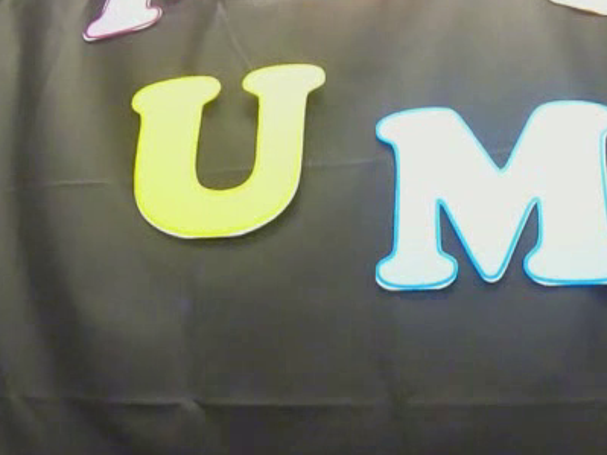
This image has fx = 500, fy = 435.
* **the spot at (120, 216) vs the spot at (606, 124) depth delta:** 15.7 centimetres.
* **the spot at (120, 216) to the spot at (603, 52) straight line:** 83.2 centimetres.
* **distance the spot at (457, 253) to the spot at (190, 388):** 45.4 centimetres.
